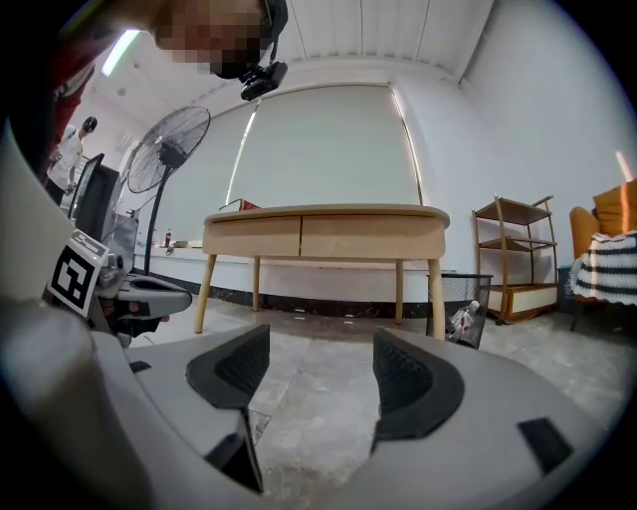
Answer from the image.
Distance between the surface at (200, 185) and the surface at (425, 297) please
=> 96.3 inches
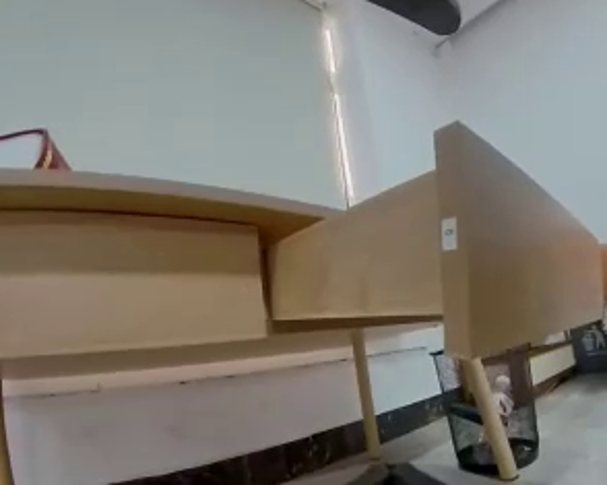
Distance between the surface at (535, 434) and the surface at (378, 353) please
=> 21.8 inches
